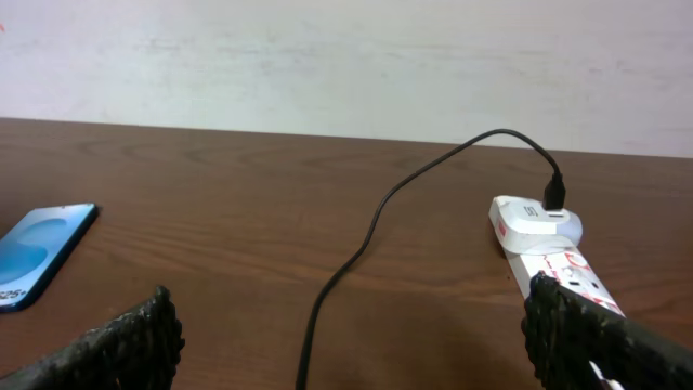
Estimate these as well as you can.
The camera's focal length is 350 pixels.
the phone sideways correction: left by 31.7 cm
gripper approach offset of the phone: 23.3 cm
